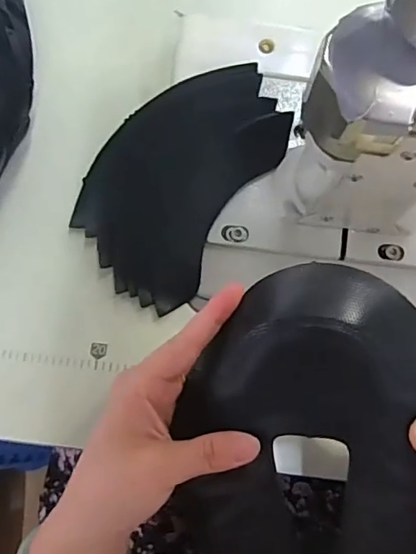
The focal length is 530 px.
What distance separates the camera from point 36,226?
0.402 metres

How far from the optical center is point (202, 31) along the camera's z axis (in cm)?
42.1

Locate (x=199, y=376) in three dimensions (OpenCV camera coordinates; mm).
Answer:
(-5, 56, 298)

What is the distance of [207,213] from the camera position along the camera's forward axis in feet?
1.260

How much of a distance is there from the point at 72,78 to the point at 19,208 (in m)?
0.123

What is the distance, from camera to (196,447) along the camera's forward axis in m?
0.270

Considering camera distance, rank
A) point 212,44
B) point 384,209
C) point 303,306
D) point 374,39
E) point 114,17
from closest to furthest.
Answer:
point 374,39
point 303,306
point 384,209
point 212,44
point 114,17

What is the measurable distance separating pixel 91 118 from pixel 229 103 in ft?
0.399

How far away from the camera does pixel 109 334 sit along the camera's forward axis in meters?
0.376

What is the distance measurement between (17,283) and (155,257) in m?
0.103

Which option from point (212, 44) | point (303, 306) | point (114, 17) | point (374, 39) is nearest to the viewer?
point (374, 39)

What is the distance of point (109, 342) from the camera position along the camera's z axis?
14.74 inches

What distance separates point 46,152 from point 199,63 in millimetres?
136

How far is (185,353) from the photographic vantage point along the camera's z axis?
11.19 inches

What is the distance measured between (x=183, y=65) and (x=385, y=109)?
23.3cm

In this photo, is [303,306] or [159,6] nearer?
[303,306]

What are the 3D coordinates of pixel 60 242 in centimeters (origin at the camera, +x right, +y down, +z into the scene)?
(-10.8, -2.5, 39.8)

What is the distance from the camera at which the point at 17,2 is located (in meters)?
0.418

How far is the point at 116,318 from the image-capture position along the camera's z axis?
378 millimetres

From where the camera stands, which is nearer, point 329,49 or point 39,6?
point 329,49

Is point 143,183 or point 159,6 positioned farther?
point 159,6

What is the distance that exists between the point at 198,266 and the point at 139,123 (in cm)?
11.7

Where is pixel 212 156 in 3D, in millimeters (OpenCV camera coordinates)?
(4, -86, 385)
